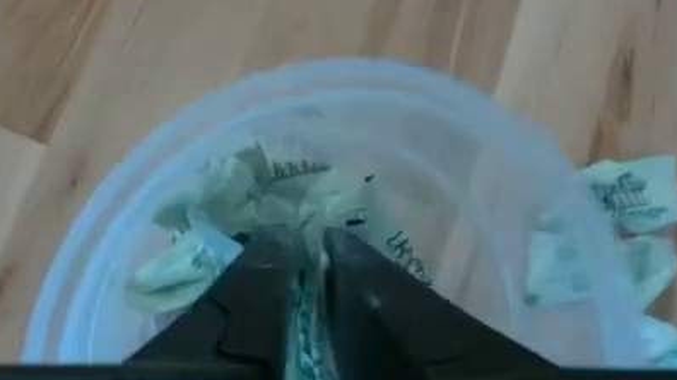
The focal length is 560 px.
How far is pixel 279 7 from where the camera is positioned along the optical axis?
7.11 inches

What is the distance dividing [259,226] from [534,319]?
12.3 centimetres

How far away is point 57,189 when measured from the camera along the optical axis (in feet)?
0.50

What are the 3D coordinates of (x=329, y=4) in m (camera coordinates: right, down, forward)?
(-0.004, -0.063, 0.187)

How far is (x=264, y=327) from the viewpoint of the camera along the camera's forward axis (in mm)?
68

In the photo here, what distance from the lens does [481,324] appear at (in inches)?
2.87

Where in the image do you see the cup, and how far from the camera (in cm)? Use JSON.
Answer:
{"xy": [122, 249], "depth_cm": 15.4}

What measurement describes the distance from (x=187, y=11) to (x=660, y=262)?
0.632ft

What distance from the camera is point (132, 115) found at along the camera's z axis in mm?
161

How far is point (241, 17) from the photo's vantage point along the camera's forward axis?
0.17 metres

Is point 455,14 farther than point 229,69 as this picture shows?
Yes

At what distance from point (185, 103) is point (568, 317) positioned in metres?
0.15

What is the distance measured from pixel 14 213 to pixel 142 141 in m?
0.04

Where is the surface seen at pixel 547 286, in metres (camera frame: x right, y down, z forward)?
(0.072, 0.033, 0.206)

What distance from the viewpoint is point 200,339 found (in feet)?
0.21

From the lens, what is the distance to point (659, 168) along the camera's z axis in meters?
0.23

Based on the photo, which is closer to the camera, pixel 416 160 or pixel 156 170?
pixel 156 170

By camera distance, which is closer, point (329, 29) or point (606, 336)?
point (329, 29)
